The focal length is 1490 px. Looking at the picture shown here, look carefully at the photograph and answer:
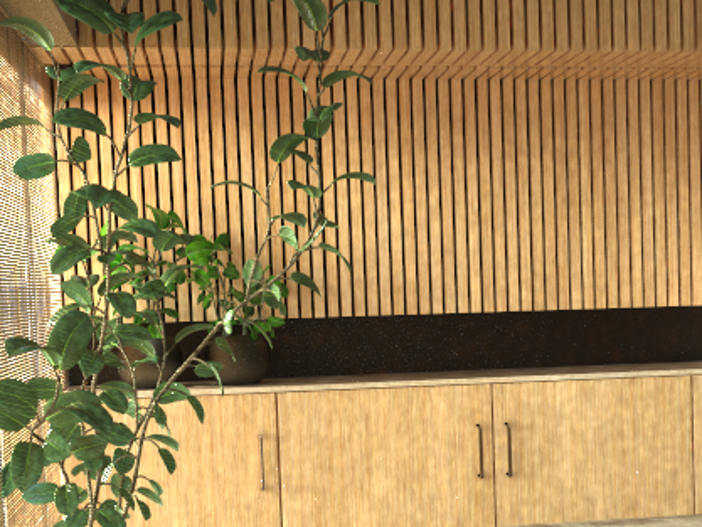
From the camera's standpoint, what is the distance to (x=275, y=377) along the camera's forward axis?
9.31m

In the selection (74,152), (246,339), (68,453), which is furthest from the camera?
(246,339)

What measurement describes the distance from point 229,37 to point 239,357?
1803mm

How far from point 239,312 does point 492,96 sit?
6.74 ft

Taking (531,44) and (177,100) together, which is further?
(177,100)

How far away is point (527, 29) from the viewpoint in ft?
26.7

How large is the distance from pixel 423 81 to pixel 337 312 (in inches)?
60.8

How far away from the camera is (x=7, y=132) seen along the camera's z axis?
695 centimetres

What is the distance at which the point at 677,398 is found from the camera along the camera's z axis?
28.6ft

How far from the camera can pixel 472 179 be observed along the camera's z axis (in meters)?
9.25

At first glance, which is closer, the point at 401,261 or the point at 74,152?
the point at 74,152

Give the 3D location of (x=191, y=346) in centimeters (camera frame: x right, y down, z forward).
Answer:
(-96, 51, 927)

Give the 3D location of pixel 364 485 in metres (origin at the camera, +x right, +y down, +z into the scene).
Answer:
(0.07, 1.27, 8.55)

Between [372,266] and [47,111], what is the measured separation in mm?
2045

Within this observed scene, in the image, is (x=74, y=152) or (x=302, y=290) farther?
(x=302, y=290)

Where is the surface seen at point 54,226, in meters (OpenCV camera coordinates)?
(-1.18, -0.14, 6.24)

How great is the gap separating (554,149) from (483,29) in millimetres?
1432

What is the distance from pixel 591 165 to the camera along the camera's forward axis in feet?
30.7

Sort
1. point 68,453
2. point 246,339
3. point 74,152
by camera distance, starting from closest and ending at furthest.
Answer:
point 68,453 → point 74,152 → point 246,339

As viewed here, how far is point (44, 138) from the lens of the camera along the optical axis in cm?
852

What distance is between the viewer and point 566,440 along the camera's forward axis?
341 inches

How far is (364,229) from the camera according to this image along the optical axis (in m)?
9.23

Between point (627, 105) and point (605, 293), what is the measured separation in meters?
1.19
